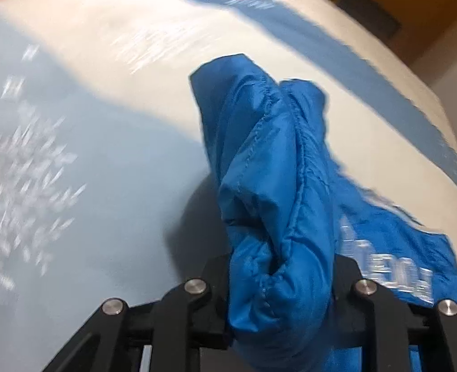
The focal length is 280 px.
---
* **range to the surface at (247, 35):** 18.7 inches
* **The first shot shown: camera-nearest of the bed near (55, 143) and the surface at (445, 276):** the bed near (55, 143)
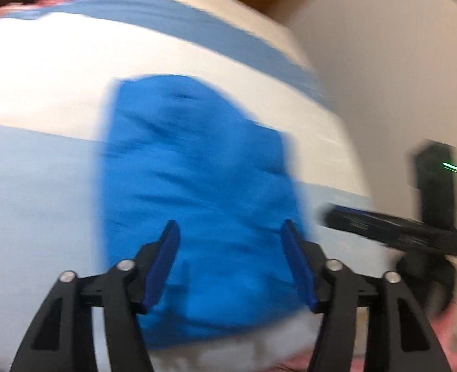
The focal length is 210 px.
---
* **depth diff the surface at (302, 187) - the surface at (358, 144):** -16.9 inches
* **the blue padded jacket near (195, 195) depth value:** 7.9 inches
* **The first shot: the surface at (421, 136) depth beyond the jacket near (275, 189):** 21.9 inches
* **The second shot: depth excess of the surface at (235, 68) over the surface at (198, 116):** 9.7 inches
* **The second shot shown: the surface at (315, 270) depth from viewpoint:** 3.0 inches
